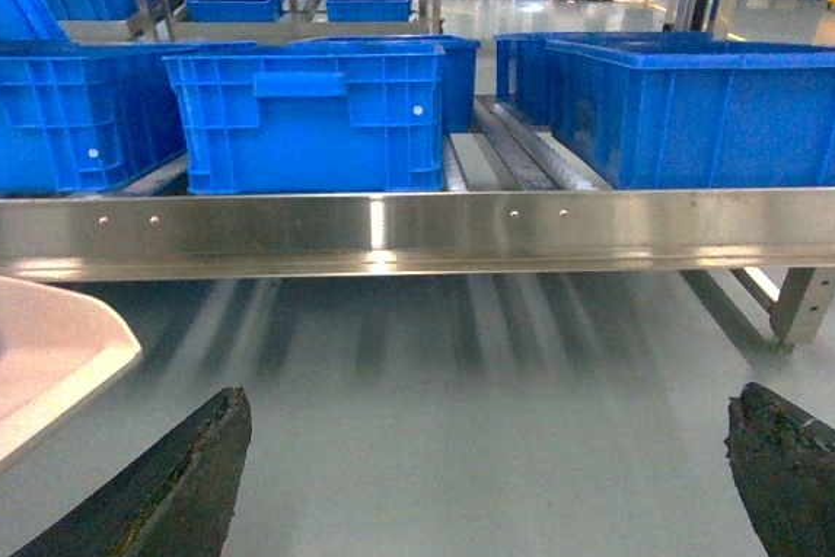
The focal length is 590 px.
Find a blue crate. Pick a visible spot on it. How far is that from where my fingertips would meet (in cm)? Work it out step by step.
Where the fingertips would meet: pixel (482, 409), depth ≈ 10.1 cm
Blue crate: pixel (372, 96), depth ≈ 66.3 cm
Ahead = object depth − fingertip depth = 66.3 − 10.1 = 56.2 cm
Right of the fingertips ≈ -7.5 cm
Down from the fingertips ≈ -22.8 cm
Distance = √(ahead² + right² + down²) = √(56.2² + (-7.5)² + (-22.8)²) = 61.1 cm
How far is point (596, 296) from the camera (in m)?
1.159
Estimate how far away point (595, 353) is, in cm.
101.0
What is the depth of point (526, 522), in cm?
73.2
